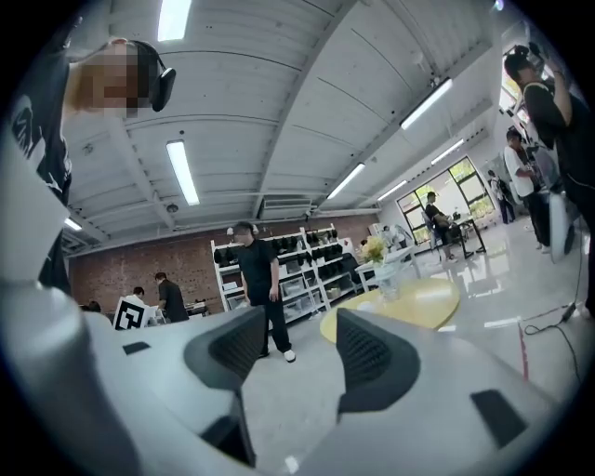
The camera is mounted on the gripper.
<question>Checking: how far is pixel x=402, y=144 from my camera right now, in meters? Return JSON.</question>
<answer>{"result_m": 2.57}</answer>
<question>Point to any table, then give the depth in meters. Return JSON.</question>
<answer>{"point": [419, 302], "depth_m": 0.41}</answer>
